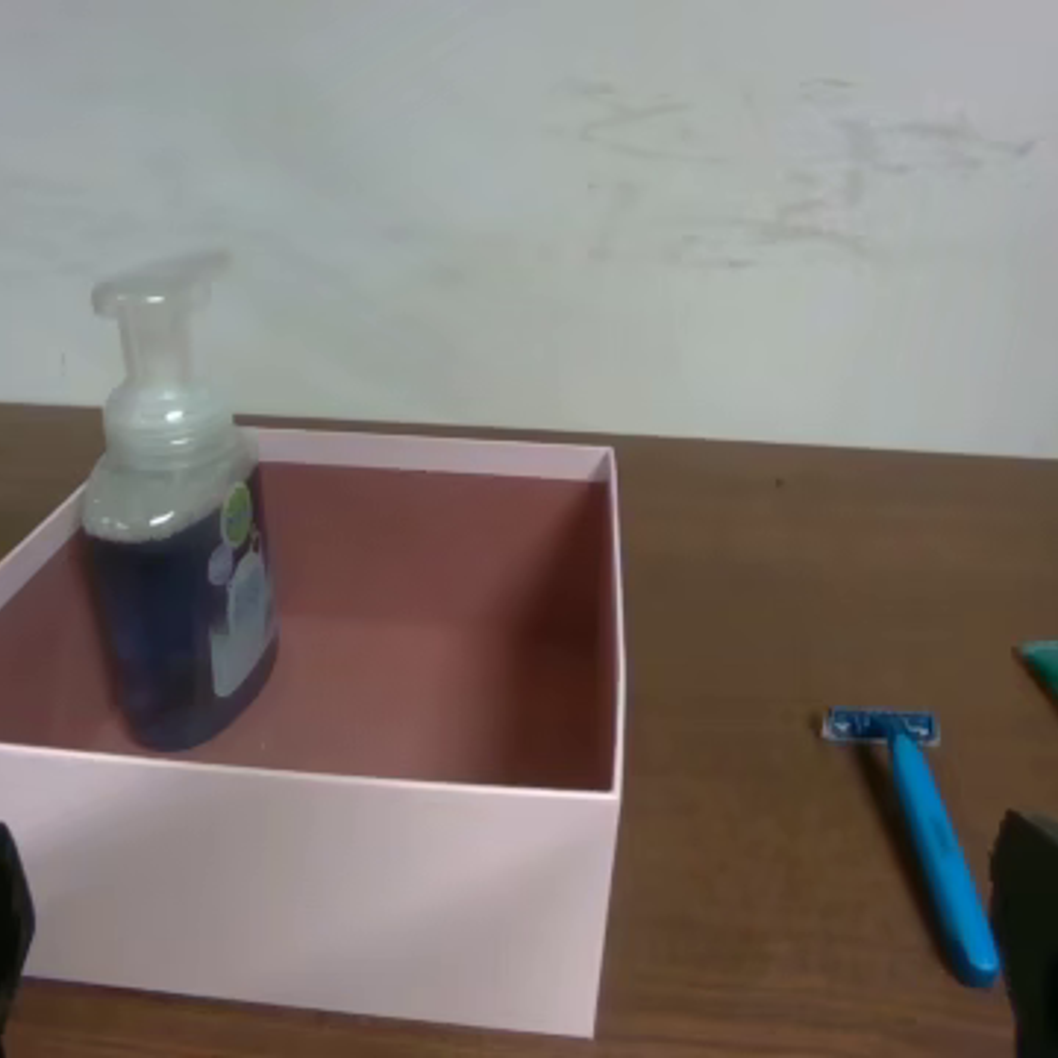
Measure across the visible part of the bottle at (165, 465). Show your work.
Actual size ≈ 17.2 cm
Edge pixels: (138, 271), (205, 743)
Apparent size = sqrt((205 - 138)^2 + (743 - 271)^2) = 477 px
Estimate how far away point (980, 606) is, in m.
0.455
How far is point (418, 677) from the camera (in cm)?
39.9
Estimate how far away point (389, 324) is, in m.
0.612
